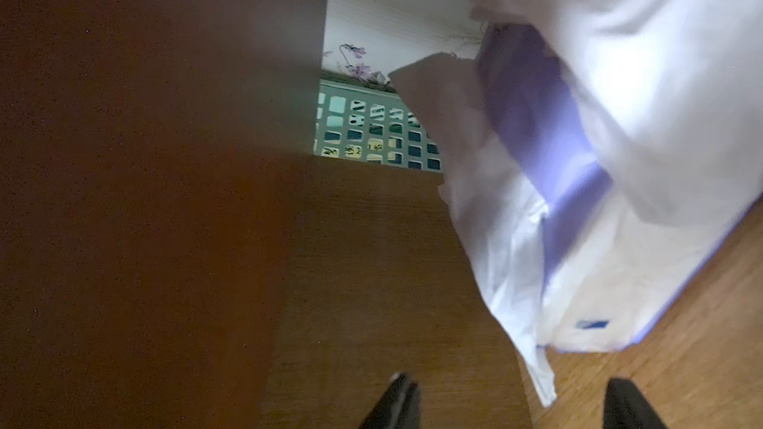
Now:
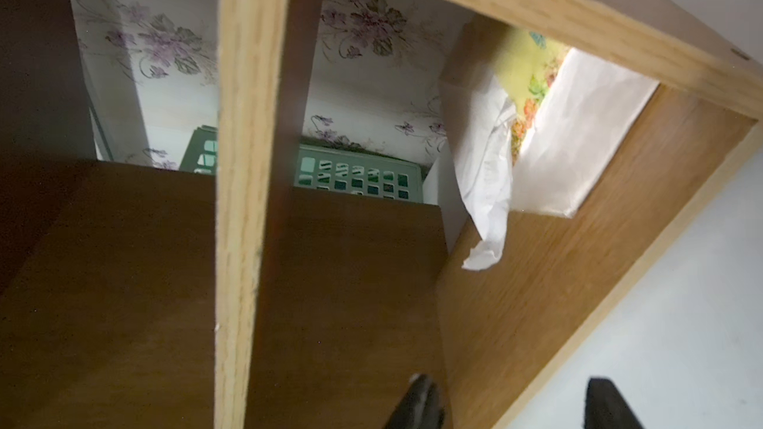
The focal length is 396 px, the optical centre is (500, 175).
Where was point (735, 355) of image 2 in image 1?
out of view
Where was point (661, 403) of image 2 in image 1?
out of view
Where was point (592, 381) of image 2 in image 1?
on the gripper
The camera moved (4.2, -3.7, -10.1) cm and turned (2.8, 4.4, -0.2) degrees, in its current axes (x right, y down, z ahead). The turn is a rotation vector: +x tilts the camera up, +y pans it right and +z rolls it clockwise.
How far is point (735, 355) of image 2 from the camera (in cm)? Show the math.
In image 1: out of view, so can't triangulate
Depth by eye ≈ 14.5 cm
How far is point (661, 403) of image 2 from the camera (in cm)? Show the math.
In image 1: out of view, so can't triangulate
Depth by eye ≈ 16.8 cm
